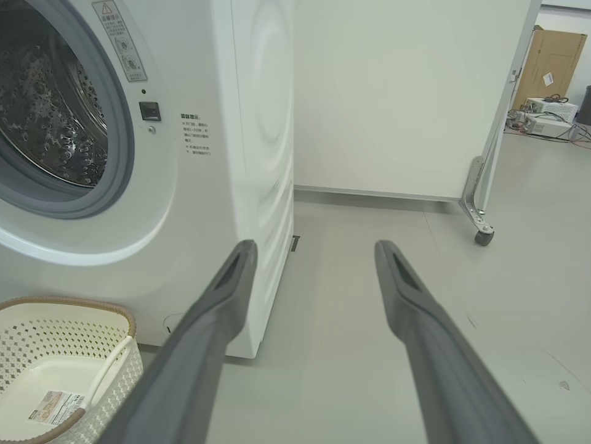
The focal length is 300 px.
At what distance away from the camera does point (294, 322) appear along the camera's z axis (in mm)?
683

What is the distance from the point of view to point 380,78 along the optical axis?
89.5 cm

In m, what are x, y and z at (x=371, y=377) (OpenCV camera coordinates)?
(0.149, 0.306, 0.561)

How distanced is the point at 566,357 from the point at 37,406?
1.051 m

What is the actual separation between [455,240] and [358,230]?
0.318m

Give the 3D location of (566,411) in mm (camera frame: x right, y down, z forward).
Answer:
(505, 350, 495)

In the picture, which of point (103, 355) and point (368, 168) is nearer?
point (103, 355)

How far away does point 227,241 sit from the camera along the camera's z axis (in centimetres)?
42.3

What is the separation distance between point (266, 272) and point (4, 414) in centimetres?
51.8

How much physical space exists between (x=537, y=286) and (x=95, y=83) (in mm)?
1049

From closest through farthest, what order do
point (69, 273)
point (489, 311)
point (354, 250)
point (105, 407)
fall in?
point (105, 407) < point (69, 273) < point (489, 311) < point (354, 250)

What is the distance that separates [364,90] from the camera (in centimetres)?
91.7

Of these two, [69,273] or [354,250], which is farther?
[354,250]

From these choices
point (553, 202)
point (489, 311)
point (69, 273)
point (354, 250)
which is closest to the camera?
point (69, 273)

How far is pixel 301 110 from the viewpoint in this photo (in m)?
0.968

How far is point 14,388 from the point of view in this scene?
0.517 meters

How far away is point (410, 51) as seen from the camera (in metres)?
0.853

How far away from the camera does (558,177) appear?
4.854 ft

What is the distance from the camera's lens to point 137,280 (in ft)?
1.600

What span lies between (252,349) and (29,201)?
1.430 ft

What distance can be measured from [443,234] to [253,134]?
808 millimetres

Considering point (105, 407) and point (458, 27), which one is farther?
point (458, 27)

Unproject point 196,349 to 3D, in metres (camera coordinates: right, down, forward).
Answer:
(-0.023, 0.030, 0.068)
